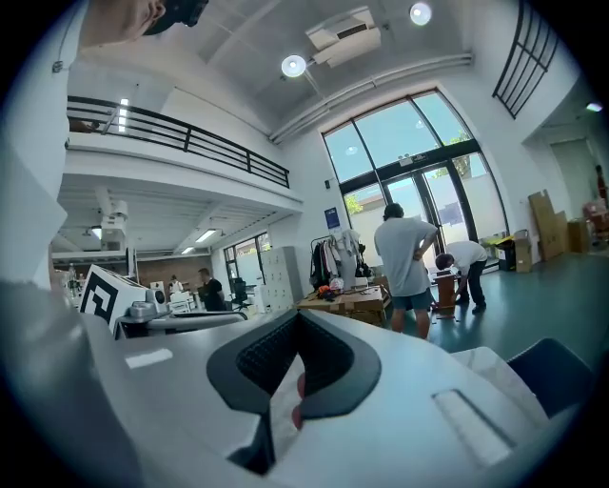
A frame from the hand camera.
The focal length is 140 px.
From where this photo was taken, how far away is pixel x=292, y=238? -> 383 centimeters
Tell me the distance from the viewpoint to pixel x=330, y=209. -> 323 centimeters
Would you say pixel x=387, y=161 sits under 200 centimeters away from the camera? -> no
